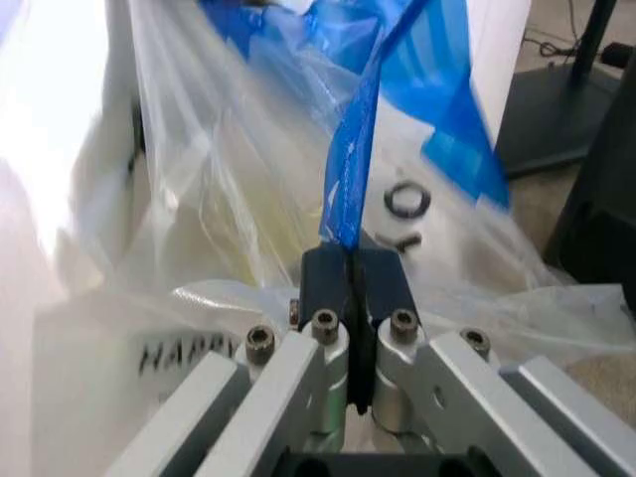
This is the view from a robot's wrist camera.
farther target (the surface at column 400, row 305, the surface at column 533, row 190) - the surface at column 533, row 190
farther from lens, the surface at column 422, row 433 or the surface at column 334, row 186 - the surface at column 334, row 186
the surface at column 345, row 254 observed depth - 119 mm
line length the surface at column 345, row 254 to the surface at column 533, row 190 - 1007 mm
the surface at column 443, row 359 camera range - 72 mm
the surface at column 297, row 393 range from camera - 70 mm
